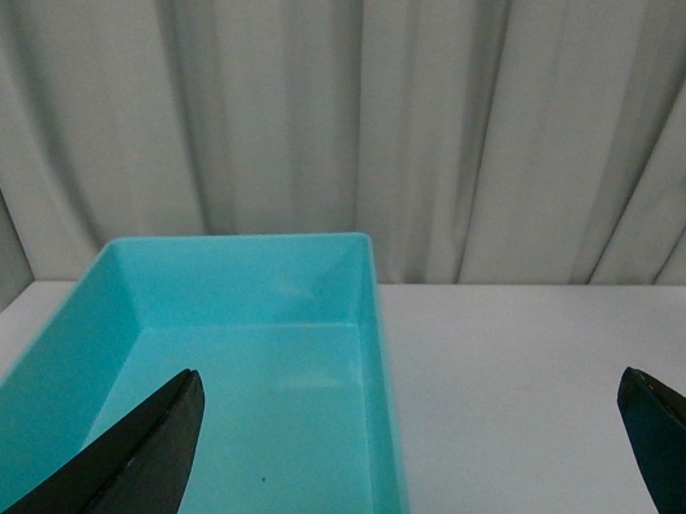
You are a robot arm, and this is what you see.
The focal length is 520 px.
Which one is more in the foreground, the spot at pixel (x=109, y=128) or the spot at pixel (x=221, y=5)?
=> The spot at pixel (x=221, y=5)
Which one is more in the foreground, the spot at pixel (x=308, y=269) or the spot at pixel (x=475, y=293)?
=> The spot at pixel (x=308, y=269)
What is the true 3D distance from the spot at pixel (x=293, y=168) to the spot at pixel (x=121, y=316)? No need to be exact. Say it as you would aloud.
=> Twenty-one centimetres
So how far away from us is the spot at pixel (x=557, y=387) in this picture? No need to be exact. Say it as you would aloud.
=> Forty-five centimetres
Give an estimate of the distance between the spot at pixel (x=221, y=5) and the spot at pixel (x=557, y=387). No need to be exact. Say it as you would aloud.
=> Forty-three centimetres
Depth estimate for the spot at pixel (x=293, y=168), please. No need to be exact. Say it as you would aloud.
=> Fifty-one centimetres
Estimate the distance from the camera to the spot at pixel (x=121, y=316). No need to be exact. Say it as you would aloud.
=> Forty-eight centimetres
Any idea how far the spot at pixel (x=308, y=269) is from the spot at pixel (x=475, y=293)? No need to be exact. Say it as you would aloud.
=> Twenty centimetres
